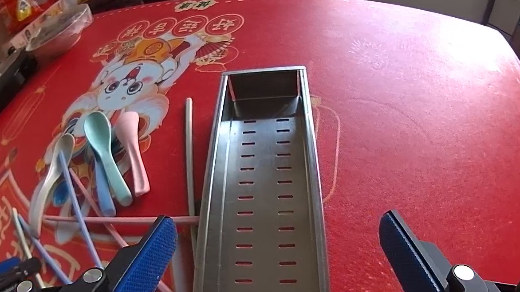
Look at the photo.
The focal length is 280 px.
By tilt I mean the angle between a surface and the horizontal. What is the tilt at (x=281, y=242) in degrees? approx. 1°
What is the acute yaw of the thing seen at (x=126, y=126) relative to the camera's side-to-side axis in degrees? approx. 67°
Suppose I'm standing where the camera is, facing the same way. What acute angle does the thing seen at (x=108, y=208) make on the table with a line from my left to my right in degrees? approx. 66°
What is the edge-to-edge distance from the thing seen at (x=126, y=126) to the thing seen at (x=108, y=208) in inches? approx. 1.1 inches
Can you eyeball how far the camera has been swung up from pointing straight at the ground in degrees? approx. 37°
